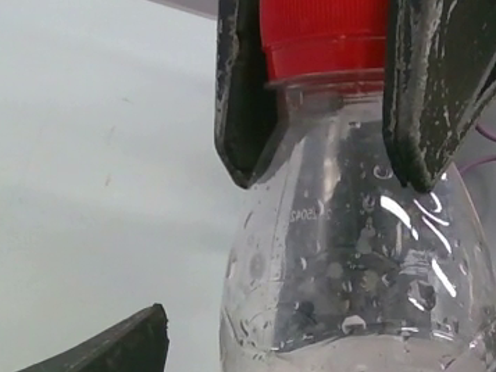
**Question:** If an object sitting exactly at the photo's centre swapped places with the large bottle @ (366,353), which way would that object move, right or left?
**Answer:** Right.

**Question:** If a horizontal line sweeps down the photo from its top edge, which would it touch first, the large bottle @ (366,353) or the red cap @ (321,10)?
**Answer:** The red cap.

